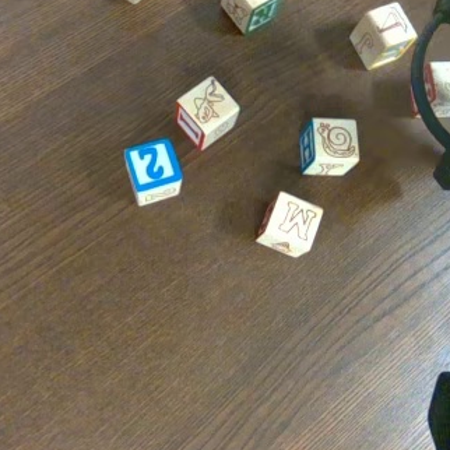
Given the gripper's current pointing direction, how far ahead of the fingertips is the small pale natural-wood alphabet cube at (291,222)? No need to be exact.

19cm in the pointing direction.

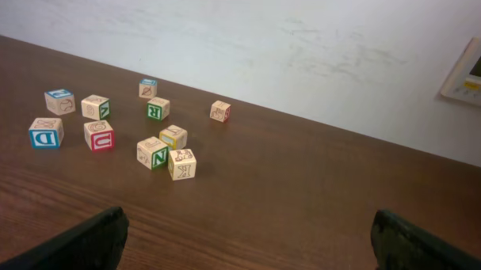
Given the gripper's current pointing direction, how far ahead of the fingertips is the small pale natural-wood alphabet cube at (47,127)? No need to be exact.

23cm in the pointing direction.

